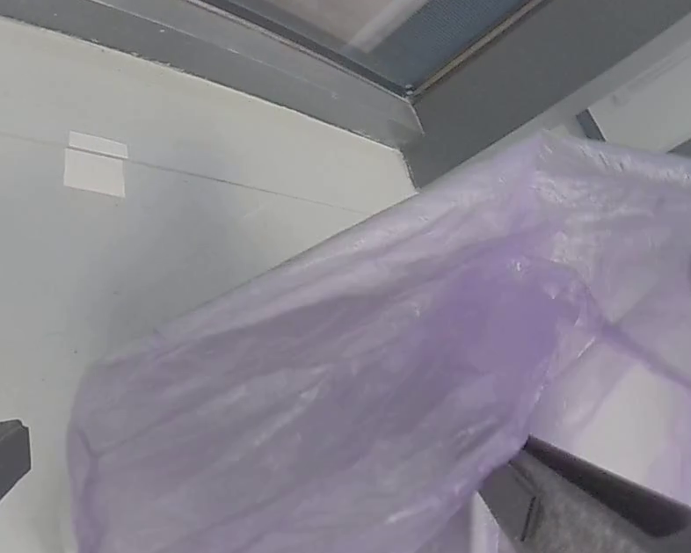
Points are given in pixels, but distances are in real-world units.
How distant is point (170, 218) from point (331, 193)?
0.812 ft

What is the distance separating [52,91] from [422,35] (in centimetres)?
52.0

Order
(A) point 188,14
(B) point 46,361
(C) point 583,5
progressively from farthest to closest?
(C) point 583,5
(A) point 188,14
(B) point 46,361

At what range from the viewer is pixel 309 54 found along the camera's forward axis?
0.586 metres

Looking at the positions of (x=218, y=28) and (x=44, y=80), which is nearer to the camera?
(x=44, y=80)

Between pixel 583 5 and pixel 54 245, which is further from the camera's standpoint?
pixel 583 5

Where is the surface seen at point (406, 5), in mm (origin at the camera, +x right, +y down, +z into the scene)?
(99, -363, 570)

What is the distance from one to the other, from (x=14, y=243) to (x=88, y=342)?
9.4 cm

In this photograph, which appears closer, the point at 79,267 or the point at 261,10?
the point at 79,267

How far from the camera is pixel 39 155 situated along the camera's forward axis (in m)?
0.312

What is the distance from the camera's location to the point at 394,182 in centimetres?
71.1

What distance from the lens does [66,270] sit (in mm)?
305

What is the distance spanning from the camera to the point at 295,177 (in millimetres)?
549

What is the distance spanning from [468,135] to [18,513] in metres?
0.690

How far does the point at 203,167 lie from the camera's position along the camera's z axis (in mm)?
445

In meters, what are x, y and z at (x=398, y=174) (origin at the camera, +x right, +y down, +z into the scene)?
(0.088, -0.160, 0.733)

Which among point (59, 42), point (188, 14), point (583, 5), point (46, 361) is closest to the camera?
point (46, 361)

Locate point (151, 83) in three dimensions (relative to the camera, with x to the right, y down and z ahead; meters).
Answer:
(-0.203, -0.208, 0.431)

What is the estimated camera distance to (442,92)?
27.65 inches

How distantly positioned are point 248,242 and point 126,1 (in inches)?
11.27

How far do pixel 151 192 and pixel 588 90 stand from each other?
0.561m

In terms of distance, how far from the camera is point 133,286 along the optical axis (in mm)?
345

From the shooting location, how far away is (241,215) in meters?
0.461
